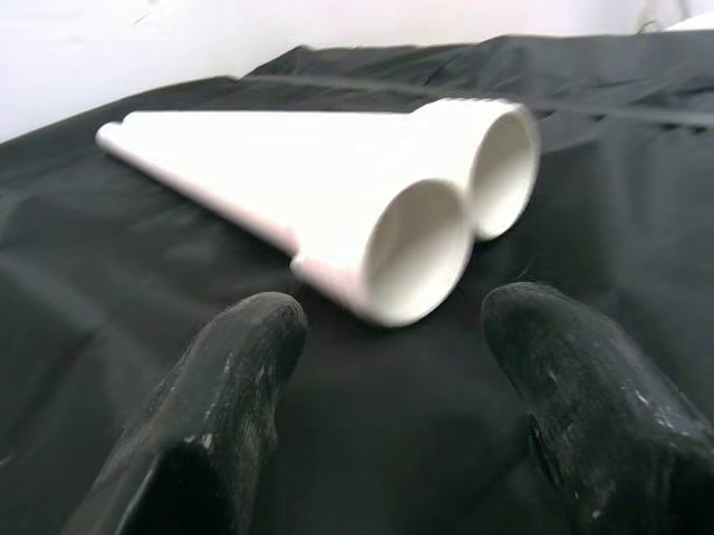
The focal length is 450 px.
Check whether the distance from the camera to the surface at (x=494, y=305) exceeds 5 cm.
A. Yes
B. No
A. Yes
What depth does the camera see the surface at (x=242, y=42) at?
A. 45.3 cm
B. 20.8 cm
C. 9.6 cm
A. 45.3 cm
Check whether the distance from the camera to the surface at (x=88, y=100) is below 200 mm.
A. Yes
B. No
B. No
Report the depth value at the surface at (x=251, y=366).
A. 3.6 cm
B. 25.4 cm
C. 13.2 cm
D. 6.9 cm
D. 6.9 cm
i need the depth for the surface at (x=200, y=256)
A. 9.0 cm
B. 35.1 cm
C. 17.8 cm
C. 17.8 cm
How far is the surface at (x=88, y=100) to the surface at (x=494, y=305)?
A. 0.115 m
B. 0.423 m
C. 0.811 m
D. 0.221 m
B. 0.423 m
